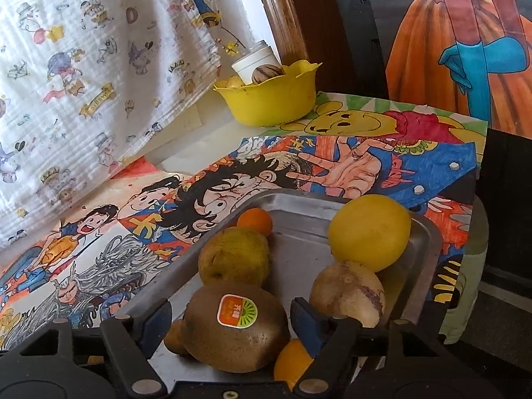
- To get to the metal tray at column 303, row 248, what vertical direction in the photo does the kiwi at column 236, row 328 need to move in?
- up
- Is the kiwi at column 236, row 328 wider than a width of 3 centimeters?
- yes
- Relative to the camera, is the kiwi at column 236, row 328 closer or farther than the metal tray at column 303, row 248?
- closer
